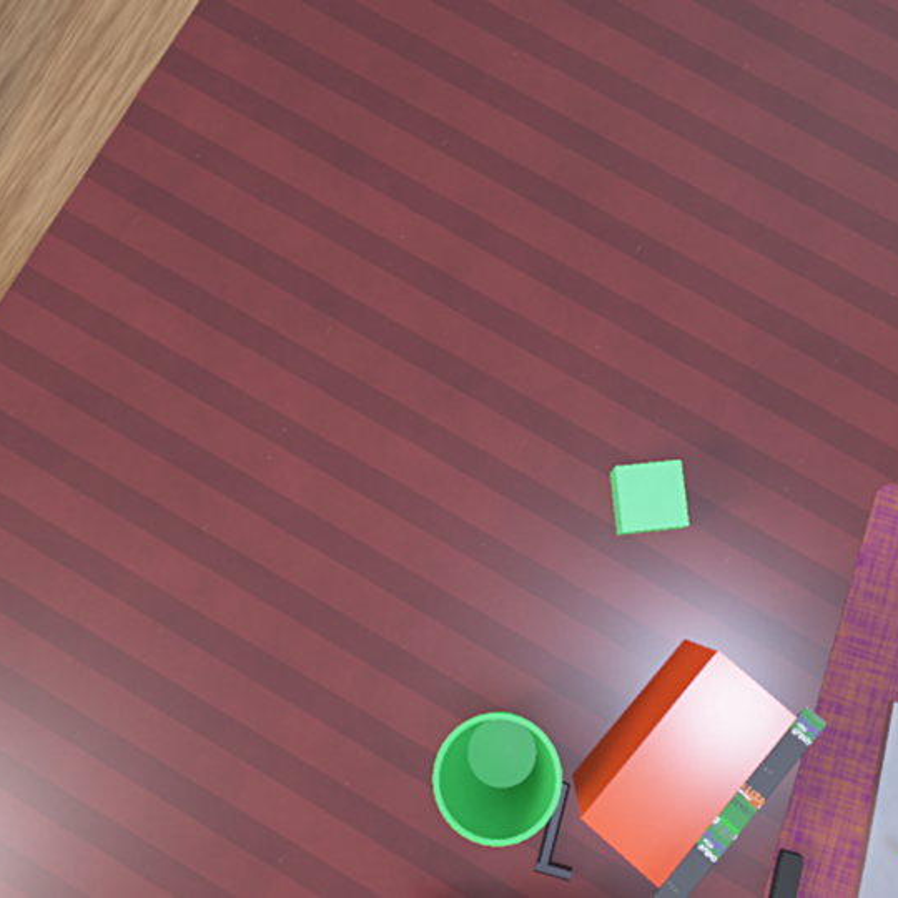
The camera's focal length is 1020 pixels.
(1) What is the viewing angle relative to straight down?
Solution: 9°
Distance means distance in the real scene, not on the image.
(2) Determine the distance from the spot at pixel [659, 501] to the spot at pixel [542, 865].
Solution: 24.2 centimeters
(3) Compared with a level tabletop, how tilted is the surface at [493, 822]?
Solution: 83°
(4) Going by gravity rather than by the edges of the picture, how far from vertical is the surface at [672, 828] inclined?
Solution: 90°
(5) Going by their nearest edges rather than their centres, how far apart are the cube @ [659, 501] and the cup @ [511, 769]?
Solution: 12.9 centimeters
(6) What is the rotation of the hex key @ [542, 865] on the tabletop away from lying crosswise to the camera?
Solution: 74°
